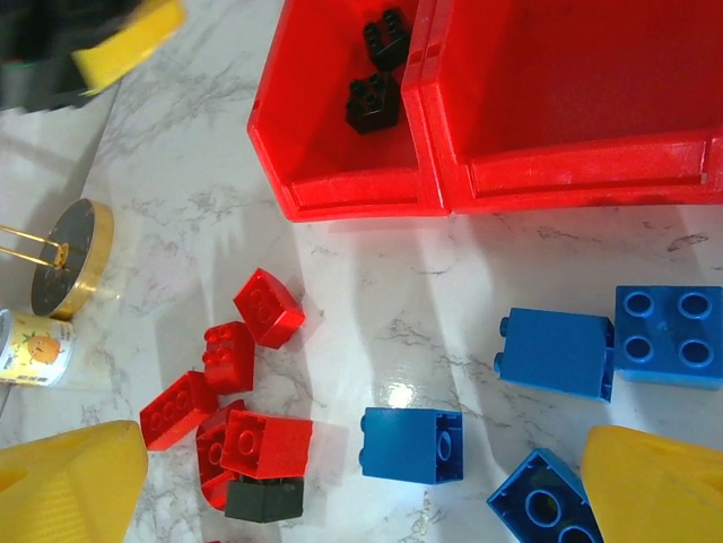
Input: If the blue plastic bricks at (554, 351) slid straight toward the gripper, which way would it move across this image, left or right?
(A) right
(B) left
Output: (B)
Input: Suppose we store range-from-camera for the blue plastic bricks at (554, 351) and the small red plastic bricks at (269, 306). Which gets the minimum of the two ranges, the blue plastic bricks at (554, 351) or the small red plastic bricks at (269, 306)?
(A) the small red plastic bricks
(B) the blue plastic bricks
Output: (B)
Input: Suppose this picture is shown in an ordinary, unmirrored preview. Does the small red plastic bricks at (269, 306) appear on the right or left side of the blue plastic bricks at (554, 351)?
(A) left
(B) right
Output: (A)
Input: Switching sharp focus from the blue plastic bricks at (554, 351) to the small red plastic bricks at (269, 306), should the focus distance move nearer or farther?
(A) nearer
(B) farther
Output: (B)
